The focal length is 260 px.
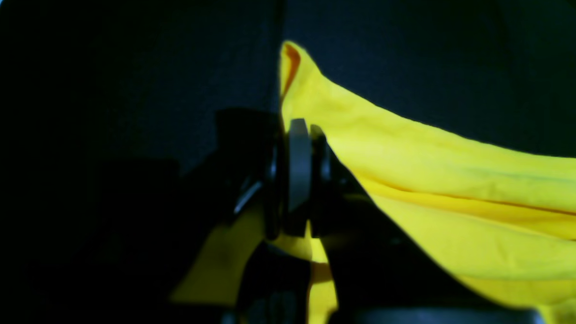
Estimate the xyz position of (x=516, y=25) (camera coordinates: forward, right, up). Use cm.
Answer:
(32.1, 28.9, 17.3)

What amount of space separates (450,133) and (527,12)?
28.1 cm

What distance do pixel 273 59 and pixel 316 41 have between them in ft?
0.165

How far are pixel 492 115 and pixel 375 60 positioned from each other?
127 millimetres

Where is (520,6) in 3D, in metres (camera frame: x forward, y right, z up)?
(0.340, 0.311, 0.209)

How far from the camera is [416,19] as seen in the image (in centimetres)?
29.0

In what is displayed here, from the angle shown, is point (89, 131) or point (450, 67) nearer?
point (89, 131)

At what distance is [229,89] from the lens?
0.214 metres

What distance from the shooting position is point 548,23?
1.106ft

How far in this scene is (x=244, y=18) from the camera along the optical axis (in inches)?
9.65

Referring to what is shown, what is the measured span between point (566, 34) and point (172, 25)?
1.591 feet

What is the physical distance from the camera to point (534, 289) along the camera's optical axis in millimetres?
184

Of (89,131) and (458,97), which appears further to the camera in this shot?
(458,97)

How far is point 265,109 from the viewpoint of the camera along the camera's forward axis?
0.213m

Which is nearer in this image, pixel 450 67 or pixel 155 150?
pixel 155 150

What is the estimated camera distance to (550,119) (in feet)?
0.865

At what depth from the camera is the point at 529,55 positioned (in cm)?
30.2

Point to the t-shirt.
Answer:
(438, 178)
